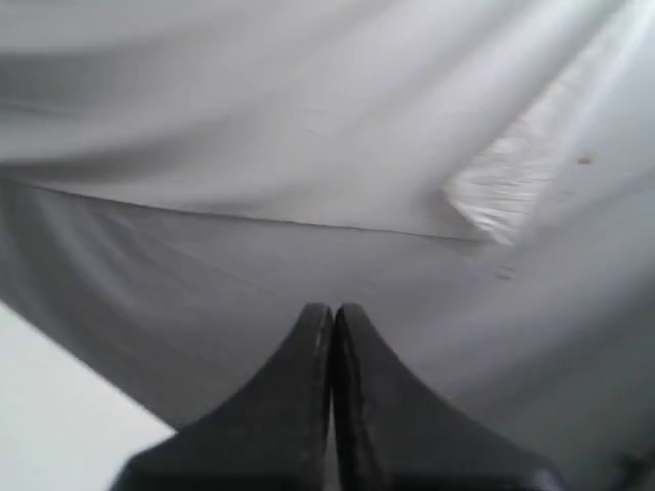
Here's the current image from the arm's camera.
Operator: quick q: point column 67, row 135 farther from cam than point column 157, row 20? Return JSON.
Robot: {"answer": true}
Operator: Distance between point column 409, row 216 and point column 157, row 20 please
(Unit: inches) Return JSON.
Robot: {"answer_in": 24.7}
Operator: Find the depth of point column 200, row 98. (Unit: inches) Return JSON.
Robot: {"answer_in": 41.2}
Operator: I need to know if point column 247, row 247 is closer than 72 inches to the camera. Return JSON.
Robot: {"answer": true}
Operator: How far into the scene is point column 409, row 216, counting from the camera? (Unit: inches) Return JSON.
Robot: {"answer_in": 40.1}
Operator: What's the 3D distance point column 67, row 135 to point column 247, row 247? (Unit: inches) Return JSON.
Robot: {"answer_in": 18.8}
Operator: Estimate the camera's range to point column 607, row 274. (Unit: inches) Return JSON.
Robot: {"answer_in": 37.9}
